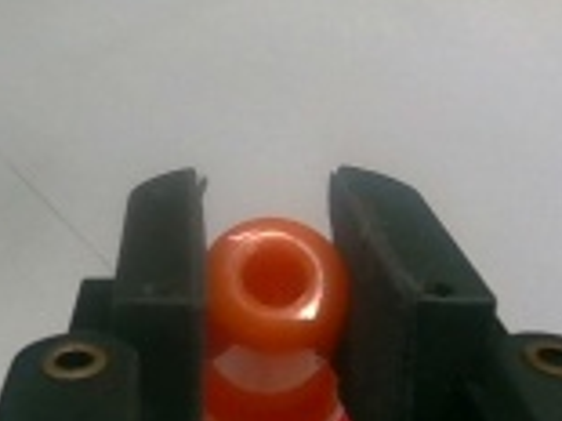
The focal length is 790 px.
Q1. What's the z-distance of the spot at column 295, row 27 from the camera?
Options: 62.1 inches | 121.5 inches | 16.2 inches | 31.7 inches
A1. 16.2 inches

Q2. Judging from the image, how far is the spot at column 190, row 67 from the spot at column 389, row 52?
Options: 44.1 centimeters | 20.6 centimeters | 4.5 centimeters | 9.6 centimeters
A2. 9.6 centimeters

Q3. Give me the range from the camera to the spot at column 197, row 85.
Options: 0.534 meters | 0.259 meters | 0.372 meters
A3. 0.372 meters

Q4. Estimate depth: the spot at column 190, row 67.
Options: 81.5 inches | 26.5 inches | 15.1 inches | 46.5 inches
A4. 15.1 inches

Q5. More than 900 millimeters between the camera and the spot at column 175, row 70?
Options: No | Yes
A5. No

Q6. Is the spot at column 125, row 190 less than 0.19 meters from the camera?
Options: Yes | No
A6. No

